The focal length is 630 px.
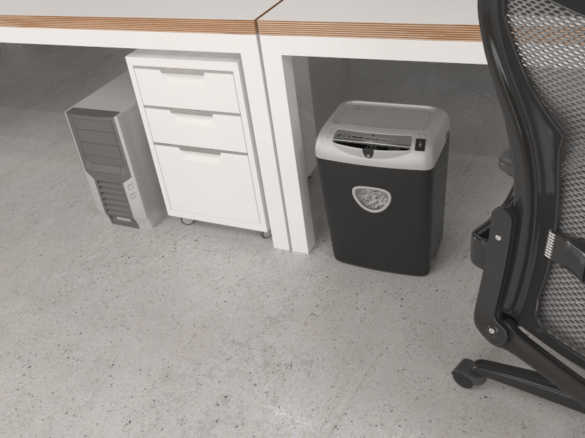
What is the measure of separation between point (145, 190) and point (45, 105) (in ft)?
4.90

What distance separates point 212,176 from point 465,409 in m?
1.01

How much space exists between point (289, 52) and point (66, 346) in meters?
1.04

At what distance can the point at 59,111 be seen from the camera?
3228 millimetres

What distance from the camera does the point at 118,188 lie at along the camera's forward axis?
216 centimetres

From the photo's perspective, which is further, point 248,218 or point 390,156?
point 248,218

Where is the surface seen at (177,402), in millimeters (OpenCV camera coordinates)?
(-287, 457, 1612)

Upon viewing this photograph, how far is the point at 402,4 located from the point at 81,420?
132 cm

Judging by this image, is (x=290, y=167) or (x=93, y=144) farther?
(x=93, y=144)

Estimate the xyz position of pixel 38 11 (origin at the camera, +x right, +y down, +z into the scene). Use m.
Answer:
(-0.80, -0.66, 1.94)

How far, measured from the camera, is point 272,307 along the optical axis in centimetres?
185

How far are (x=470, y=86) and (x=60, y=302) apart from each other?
2.00 meters

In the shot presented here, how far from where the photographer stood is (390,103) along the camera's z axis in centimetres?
180

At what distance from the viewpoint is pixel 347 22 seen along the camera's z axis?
1.51m

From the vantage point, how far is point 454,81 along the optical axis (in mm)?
2956

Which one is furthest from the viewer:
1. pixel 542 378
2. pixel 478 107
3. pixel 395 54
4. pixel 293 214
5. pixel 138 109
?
pixel 478 107

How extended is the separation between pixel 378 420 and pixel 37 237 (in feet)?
4.70

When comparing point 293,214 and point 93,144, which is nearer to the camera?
point 293,214

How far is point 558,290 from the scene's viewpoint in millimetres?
1009

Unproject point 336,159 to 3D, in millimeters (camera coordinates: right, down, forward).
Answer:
(120, -163, 1718)

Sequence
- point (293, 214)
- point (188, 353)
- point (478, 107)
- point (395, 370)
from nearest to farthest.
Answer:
point (395, 370) → point (188, 353) → point (293, 214) → point (478, 107)

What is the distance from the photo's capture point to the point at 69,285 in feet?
6.70

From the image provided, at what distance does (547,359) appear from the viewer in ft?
3.35
